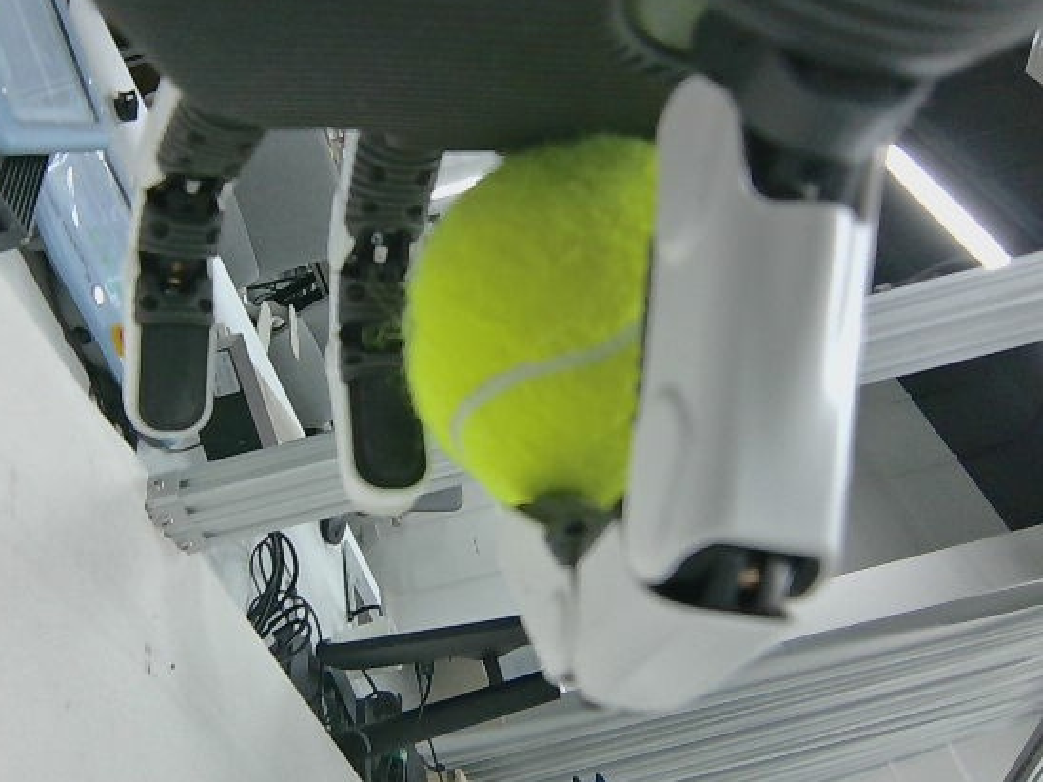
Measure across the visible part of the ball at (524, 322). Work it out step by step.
Actual size: about 4.6 cm
Endpoints: (507, 502), (541, 148)
Apparent size = sqrt((541 - 507)^2 + (502 - 148)^2) = 356 px
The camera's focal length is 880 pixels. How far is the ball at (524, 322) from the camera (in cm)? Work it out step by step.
Distance from the camera = focal length * actual size / apparent size = 880 * 4.6 / 356 = 11.4 cm
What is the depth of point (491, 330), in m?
0.111
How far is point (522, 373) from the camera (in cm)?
11.0
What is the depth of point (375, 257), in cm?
19.2
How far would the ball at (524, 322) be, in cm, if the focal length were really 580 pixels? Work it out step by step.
Distance from the camera = focal length * actual size / apparent size = 580 * 4.6 / 356 = 7.5 cm
